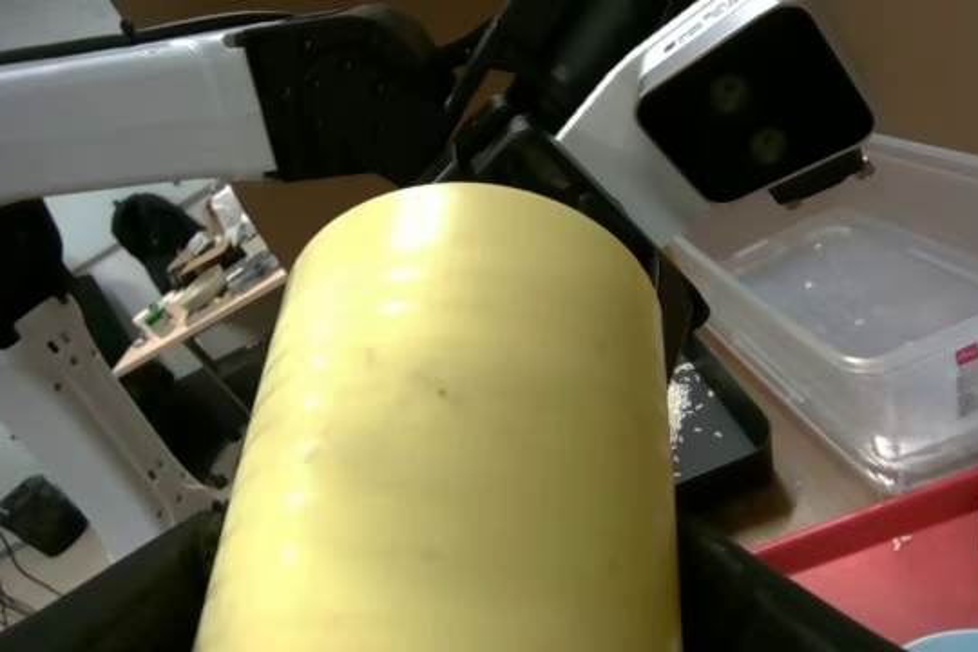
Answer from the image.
Relative to the end effector, the tray at pixel (913, 587) falls on the right.
In the gripper frame, the vertical correction needed to align with the tray at pixel (913, 587) is 19 cm down.
In the gripper's forward direction, the gap from the tips to the tray at pixel (913, 587) measures 16 cm.
